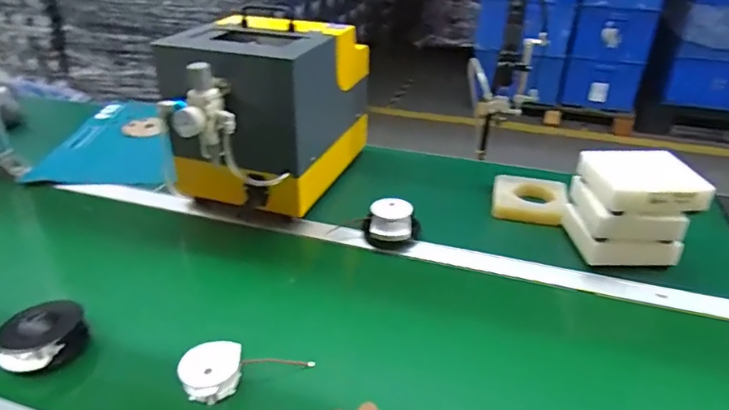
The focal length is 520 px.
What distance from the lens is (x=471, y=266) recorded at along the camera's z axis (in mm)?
820

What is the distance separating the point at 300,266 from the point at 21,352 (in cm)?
45.4

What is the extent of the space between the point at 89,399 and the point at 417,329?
0.785 metres

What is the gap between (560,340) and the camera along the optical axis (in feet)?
2.987

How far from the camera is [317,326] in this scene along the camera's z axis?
97.1 cm

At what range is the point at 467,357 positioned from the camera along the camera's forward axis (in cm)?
94.2

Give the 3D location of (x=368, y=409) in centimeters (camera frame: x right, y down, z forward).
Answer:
(0.4, 18.7, 47.5)

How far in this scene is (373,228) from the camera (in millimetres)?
826

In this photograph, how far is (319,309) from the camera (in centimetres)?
96.8

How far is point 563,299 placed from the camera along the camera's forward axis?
2.968 ft

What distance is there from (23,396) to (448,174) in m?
1.092

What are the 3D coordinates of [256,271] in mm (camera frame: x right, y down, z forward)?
(-200, 124, 963)

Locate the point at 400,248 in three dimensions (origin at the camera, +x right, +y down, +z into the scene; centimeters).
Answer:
(5.9, 7.1, 84.7)

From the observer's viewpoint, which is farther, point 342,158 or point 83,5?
point 83,5

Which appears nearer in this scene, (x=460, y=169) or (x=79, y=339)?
(x=79, y=339)

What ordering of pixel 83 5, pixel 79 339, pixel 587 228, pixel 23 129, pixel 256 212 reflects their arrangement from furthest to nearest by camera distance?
pixel 83 5 > pixel 23 129 > pixel 256 212 > pixel 587 228 > pixel 79 339

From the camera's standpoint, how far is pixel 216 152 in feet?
2.679

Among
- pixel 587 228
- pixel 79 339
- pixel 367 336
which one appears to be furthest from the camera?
pixel 367 336

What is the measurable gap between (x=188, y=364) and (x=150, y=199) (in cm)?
47.1

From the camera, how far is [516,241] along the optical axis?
0.920 metres

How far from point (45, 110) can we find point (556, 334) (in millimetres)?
1282

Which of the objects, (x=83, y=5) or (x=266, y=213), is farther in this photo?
(x=83, y=5)

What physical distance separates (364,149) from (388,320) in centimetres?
34.9
